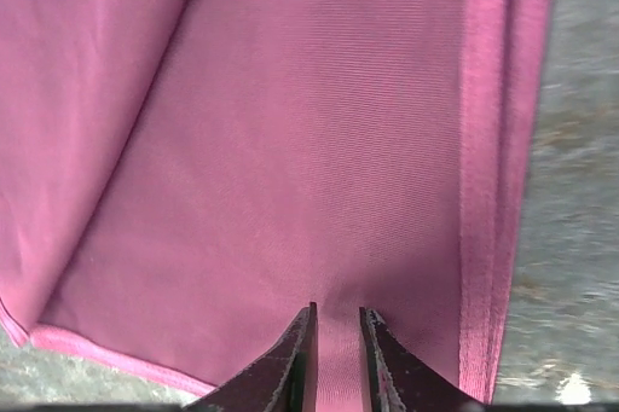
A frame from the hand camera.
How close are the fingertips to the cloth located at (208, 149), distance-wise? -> About 6.9cm straight-line.
